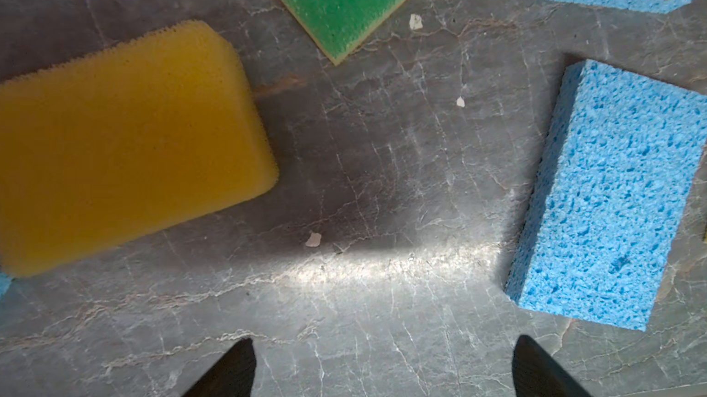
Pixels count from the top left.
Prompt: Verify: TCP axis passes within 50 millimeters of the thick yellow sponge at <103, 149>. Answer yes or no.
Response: No

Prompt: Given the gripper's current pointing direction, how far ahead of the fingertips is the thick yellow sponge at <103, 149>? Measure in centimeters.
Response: Approximately 5.5 centimeters

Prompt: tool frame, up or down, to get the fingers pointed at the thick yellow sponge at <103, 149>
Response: Up

